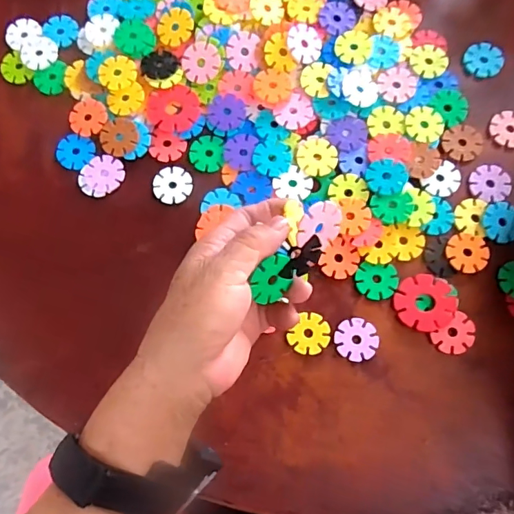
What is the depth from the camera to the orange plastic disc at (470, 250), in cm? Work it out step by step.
Opposite edges: (445, 253), (490, 253)
Real size across the line of sight ~ 3.5 cm
Size in pixels = 490 - 445 = 45 px
Focal length ~ 460 px
Depth = focal length * real size / size in pixels = 460 * 3.5 / 45 = 35.8 cm
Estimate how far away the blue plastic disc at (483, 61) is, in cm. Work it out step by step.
Opposite edges: (461, 60), (505, 60)
Real size across the line of sight ~ 3.7 cm
Size in pixels = 505 - 461 = 44 px
Depth = focal length * real size / size in pixels = 460 * 3.7 / 44 = 38.7 cm
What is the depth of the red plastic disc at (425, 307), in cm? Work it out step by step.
Opposite edges: (392, 303), (458, 303)
Real size across the line of sight ~ 5.0 cm
Size in pixels = 458 - 392 = 66 px
Depth = focal length * real size / size in pixels = 460 * 5.0 / 66 = 34.8 cm
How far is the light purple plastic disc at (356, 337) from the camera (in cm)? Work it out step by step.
Opposite edges: (333, 339), (379, 339)
Real size across the line of sight ~ 3.4 cm
Size in pixels = 379 - 333 = 46 px
Depth = focal length * real size / size in pixels = 460 * 3.4 / 46 = 34.0 cm
